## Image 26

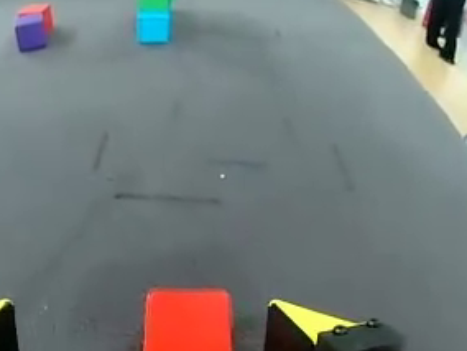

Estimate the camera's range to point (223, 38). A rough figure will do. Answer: Depth: 36 cm.
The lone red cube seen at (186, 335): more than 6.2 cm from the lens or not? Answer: Yep
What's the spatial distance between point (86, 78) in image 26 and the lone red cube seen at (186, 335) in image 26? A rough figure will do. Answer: That's roughly 23 cm.
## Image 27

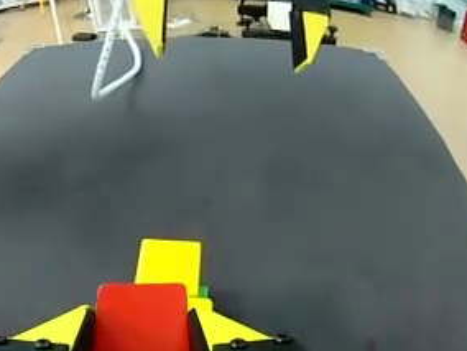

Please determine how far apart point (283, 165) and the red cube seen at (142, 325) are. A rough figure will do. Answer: About 28 cm.
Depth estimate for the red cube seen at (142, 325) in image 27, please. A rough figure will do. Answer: Approximately 9 cm.
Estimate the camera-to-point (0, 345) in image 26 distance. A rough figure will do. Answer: I'd estimate 7 cm.
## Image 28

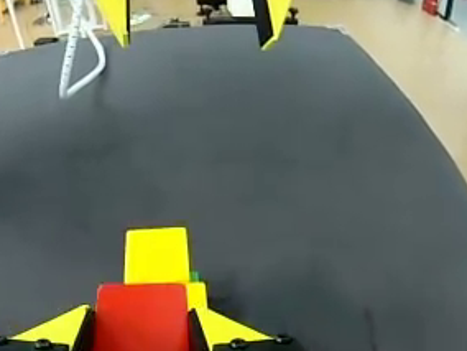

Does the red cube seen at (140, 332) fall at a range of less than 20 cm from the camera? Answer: Yep
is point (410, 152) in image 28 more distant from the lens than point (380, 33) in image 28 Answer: Nope
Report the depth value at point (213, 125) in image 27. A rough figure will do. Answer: Close to 39 cm.
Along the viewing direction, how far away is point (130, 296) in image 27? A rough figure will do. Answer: 10 cm, roughly.
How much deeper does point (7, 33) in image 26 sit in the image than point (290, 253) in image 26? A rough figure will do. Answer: Around 14 cm, I think.
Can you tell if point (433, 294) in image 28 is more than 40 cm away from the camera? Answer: Nope
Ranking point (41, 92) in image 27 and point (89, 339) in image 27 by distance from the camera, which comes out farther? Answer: Point (41, 92) in image 27, I'd say.
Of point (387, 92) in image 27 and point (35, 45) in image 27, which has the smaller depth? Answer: That's point (387, 92) in image 27.
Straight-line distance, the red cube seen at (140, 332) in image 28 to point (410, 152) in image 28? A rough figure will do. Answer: Estimated: 36 cm.
